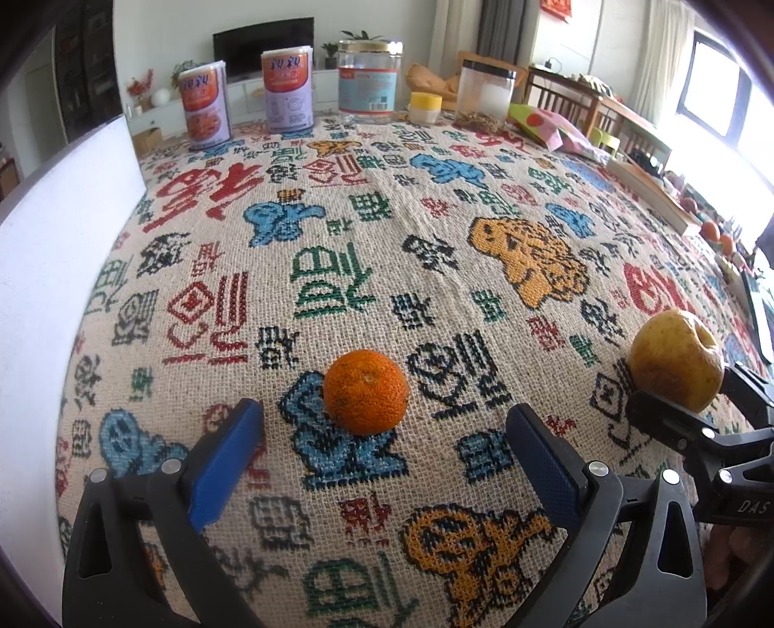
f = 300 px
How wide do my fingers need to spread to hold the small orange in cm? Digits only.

3.1

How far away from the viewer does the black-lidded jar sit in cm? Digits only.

33.4

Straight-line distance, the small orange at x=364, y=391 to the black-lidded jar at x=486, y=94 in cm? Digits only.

46.0

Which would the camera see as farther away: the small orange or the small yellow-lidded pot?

small yellow-lidded pot

